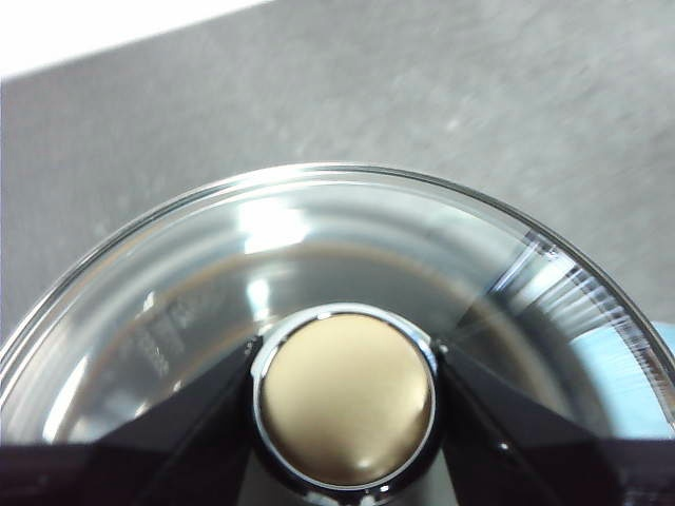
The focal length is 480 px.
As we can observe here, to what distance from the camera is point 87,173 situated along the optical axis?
1.370 feet

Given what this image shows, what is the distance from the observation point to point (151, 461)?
70 mm

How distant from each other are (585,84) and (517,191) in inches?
7.20

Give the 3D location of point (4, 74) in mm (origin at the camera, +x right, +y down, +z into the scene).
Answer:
(-340, -179, 477)

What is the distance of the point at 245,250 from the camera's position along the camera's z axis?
189mm

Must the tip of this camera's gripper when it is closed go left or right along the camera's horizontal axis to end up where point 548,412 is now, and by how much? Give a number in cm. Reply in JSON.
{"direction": "right", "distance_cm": 3.7}

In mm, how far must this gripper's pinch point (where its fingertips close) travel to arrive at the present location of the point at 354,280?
60

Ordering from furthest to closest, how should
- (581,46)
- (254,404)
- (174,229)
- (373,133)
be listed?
(581,46)
(373,133)
(174,229)
(254,404)

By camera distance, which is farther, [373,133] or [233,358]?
[373,133]

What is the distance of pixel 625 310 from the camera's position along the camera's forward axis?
16.1cm

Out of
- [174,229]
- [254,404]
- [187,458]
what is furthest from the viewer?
[174,229]

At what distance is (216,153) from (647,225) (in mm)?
383

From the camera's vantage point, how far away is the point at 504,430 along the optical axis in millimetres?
82

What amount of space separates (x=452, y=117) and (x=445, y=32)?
0.475ft

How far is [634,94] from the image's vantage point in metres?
0.509

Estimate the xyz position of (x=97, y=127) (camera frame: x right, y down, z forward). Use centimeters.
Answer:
(-23.1, -11.8, 44.8)

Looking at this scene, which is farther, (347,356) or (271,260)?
(271,260)

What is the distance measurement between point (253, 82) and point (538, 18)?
356mm

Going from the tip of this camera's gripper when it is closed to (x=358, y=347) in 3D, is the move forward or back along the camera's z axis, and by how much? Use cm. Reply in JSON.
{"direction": "back", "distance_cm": 2.6}

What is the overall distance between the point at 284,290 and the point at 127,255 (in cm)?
5.9

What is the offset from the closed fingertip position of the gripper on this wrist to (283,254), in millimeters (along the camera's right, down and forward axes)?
(-25, -26, 59)

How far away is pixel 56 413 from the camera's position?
0.155 m

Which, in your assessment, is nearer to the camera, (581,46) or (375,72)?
(375,72)

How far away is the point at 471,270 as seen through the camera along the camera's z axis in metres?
0.183

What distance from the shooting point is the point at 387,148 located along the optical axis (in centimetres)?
45.2

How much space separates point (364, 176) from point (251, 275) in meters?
0.060

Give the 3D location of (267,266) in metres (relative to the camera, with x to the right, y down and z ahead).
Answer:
(-0.031, 0.005, 0.190)
